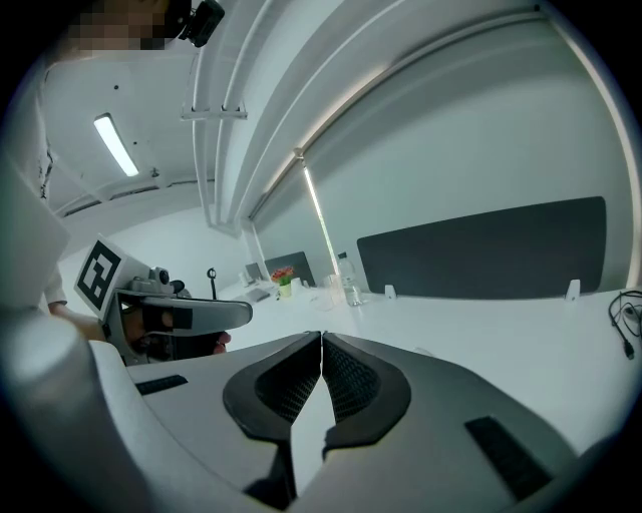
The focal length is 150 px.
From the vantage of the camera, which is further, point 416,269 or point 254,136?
point 254,136

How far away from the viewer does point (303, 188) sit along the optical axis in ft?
3.888

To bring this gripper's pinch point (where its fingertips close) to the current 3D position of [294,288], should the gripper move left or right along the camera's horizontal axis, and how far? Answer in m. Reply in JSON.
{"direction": "left", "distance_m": 0.160}

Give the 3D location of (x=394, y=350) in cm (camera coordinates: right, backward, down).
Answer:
(4.0, -7.3, 5.0)

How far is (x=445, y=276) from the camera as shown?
377 millimetres

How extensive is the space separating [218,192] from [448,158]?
2.235 meters

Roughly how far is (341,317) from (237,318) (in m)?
0.460

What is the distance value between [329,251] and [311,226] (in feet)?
0.897

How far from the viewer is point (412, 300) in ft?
1.580

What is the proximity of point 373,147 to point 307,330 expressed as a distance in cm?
90.7

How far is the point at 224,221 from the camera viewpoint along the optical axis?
281.8 centimetres

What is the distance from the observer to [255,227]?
2413mm

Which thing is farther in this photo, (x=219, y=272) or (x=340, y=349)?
(x=219, y=272)

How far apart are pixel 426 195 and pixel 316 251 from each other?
0.940m

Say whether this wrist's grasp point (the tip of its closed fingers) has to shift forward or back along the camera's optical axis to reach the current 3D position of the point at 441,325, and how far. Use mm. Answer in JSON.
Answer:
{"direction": "forward", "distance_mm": 212}

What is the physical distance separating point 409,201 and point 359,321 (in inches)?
22.86

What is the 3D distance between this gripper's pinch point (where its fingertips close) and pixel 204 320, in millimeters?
105

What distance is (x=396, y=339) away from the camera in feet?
1.133

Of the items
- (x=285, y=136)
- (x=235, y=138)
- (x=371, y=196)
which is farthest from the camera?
(x=235, y=138)

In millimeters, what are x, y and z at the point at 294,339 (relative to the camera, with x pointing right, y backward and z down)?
(-19, -98, 55)

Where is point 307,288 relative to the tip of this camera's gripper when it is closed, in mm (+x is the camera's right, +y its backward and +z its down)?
(-83, -799, 116)

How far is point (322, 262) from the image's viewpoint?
130.1 centimetres

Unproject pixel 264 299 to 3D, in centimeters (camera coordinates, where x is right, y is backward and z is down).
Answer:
(-42.8, -106.4, 28.8)

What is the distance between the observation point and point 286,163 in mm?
1214

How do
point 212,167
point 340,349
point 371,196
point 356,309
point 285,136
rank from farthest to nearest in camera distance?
point 212,167 > point 285,136 > point 371,196 > point 356,309 > point 340,349

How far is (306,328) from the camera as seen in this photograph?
0.535 metres

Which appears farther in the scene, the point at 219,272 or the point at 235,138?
the point at 219,272
